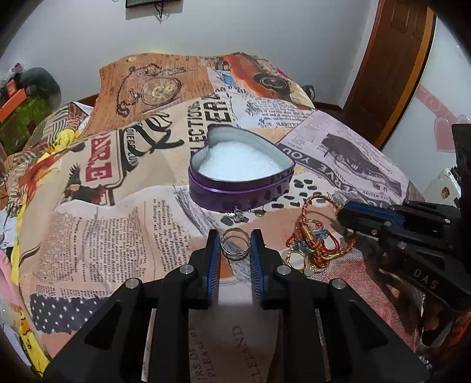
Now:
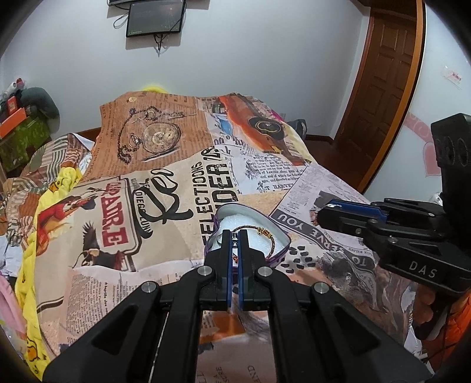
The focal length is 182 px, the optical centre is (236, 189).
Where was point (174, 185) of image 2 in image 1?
[169, 123]
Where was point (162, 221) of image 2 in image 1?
[149, 152]
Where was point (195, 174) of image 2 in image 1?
[191, 110]
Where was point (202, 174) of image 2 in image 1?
[198, 110]
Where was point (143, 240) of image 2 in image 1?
[128, 173]
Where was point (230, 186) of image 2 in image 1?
[228, 120]
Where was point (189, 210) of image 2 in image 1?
[180, 140]
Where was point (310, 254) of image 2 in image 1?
[319, 188]
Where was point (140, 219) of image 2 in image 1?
[128, 155]
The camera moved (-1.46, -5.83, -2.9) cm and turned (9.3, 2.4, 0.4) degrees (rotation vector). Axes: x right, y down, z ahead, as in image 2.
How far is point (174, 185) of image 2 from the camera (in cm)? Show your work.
In image 1: (169, 123)
Lens distortion: too large to triangulate
Depth by eye ≈ 32.4 cm
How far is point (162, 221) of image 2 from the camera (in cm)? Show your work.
In image 1: (149, 152)
Lens distortion: too large to triangulate
Depth by eye ≈ 23.9 cm
